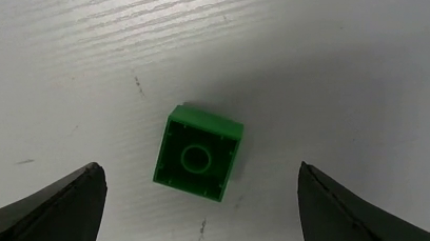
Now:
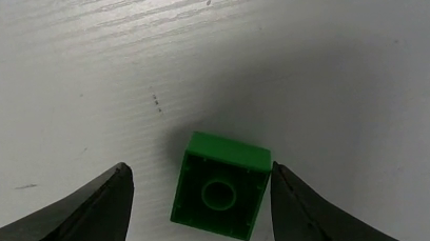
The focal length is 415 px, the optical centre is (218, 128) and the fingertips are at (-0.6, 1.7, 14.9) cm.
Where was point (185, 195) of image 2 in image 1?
[167, 157]
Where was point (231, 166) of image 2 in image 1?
[207, 133]
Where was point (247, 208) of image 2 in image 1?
[220, 172]
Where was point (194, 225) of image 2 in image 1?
[173, 186]
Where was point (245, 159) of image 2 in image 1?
[219, 127]
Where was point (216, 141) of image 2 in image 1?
[195, 112]
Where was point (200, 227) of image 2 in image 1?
[179, 188]
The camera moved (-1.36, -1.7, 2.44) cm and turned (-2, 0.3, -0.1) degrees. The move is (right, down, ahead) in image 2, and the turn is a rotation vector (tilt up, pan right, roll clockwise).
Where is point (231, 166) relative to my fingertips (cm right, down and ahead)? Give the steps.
Same point in image 1: (207, 133)
Lens distortion: small
Without the rotation = (207, 133) rotated by (2, -0.3, 0.1) degrees = (205, 118)
Shift in y = 118 − 166 = -48 px
Pixels from centre = 118 − 128 = -10 px
Depth = (focal length × move down − pixels from centre × move ahead) ÷ shift = (415 × (-1.7) − (-10) × 2.44) ÷ (-48) = (-705.5 − (-24.4)) ÷ (-48) = -681.1 ÷ (-48) = 14.2 cm
Right of the camera = (x − centre x) × depth ÷ focal length = (231 − 218) × 14.2 ÷ 415 = 0.4 cm
Down from the camera = (y − centre y) × depth ÷ focal length = (166 − 128) × 14.2 ÷ 415 = 1.3 cm
Offset = (right, down, depth) − fingertips = (0.4, 1.3, 14.2) − (-0.6, 1.7, 14.9) = (1.0, -0.4, -0.7) cm
Would closing now pinch that exact spot? yes
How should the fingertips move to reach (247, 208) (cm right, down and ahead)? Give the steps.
Same point in image 1: (220, 172)
Lens distortion: small
Without the rotation = (220, 172) rotated by (2, -0.3, 0.1) degrees = (218, 157)
Shift in y = 157 − 208 = -51 px
Pixels from centre = 157 − 128 = 29 px
Depth = (focal length × move down − pixels from centre × move ahead) ÷ shift = (415 × (-1.7) − 29 × 2.44) ÷ (-51) = (-705.5 − 70.76) ÷ (-51) = -776.26 ÷ (-51) = 15.2 cm
Right of the camera = (x − centre x) × depth ÷ focal length = (247 − 218) × 15.2 ÷ 415 = 1.1 cm
Down from the camera = (y − centre y) × depth ÷ focal length = (208 − 128) × 15.2 ÷ 415 = 2.9 cm
Offset = (right, down, depth) − fingertips = (1.1, 2.9, 15.2) − (-0.6, 1.7, 14.9) = (1.7, 1.2, 0.3) cm
Would closing now pinch that exact spot? maybe
